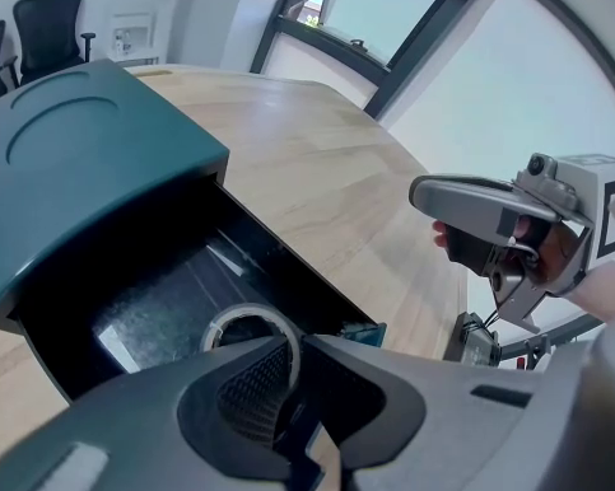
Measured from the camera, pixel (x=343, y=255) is 20.4 cm away.
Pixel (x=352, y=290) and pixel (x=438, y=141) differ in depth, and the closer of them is pixel (x=352, y=290).
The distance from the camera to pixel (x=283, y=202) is 20.1 cm.
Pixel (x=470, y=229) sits 11.2 cm from the camera.
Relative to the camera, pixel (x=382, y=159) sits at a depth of 42.1 cm.
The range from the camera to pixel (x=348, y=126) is 43.9 cm.
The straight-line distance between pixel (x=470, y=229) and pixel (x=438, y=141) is 102.0 cm.
